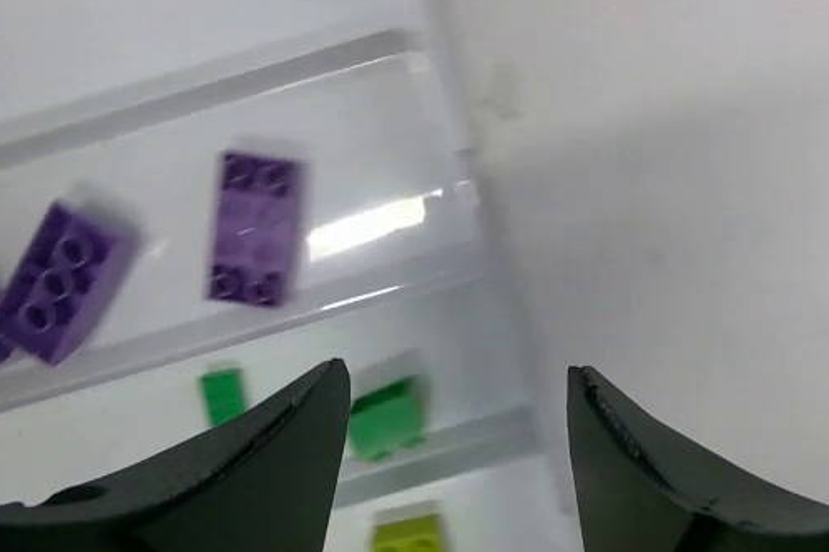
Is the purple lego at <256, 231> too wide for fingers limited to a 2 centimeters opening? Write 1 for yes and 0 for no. 1
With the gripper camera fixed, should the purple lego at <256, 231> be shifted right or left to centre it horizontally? right
